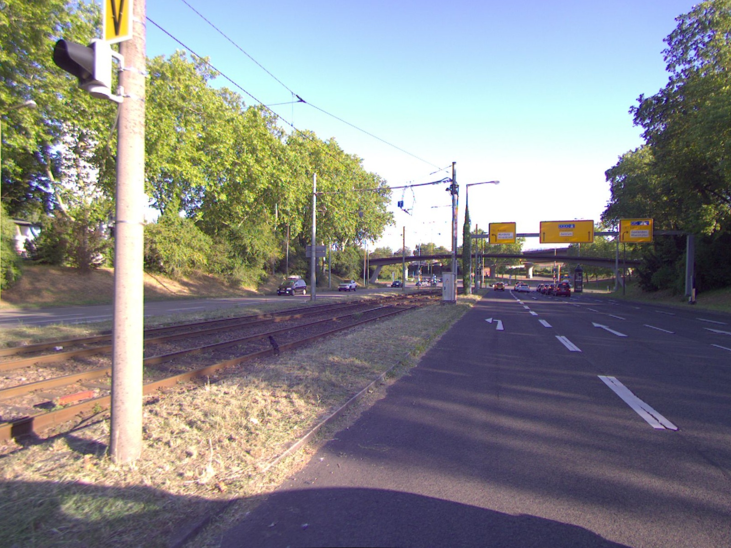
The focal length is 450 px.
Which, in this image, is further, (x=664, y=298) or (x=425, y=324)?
(x=664, y=298)

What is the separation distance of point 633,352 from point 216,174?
45.9m

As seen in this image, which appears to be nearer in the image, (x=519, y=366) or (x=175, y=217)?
(x=519, y=366)

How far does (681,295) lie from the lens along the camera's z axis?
3866 cm

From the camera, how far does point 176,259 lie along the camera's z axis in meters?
40.2

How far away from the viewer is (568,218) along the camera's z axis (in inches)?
1640

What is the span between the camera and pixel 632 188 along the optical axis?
5173cm

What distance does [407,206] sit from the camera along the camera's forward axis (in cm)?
2778

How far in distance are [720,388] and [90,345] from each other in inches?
478

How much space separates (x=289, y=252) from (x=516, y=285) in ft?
124

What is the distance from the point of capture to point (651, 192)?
51195 mm

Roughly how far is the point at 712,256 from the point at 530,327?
3724 cm

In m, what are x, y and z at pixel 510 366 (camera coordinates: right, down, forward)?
(2.59, 1.59, 8.14)

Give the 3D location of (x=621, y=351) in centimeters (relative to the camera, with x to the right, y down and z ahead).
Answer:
(567, 165, 1011)

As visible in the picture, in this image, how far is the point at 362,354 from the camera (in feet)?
26.3

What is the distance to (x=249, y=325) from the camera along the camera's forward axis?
14217 millimetres

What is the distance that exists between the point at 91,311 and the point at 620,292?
2224 inches

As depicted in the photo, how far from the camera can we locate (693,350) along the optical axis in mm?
10558

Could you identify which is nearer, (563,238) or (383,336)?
(383,336)

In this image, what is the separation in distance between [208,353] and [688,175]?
152 feet

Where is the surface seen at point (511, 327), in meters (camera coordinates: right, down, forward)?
(4.71, 1.66, 14.65)

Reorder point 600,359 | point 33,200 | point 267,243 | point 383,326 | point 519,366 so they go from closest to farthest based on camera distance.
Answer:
1. point 519,366
2. point 600,359
3. point 383,326
4. point 33,200
5. point 267,243

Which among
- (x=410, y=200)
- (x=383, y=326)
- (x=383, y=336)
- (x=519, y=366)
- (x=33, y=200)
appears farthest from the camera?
(x=33, y=200)
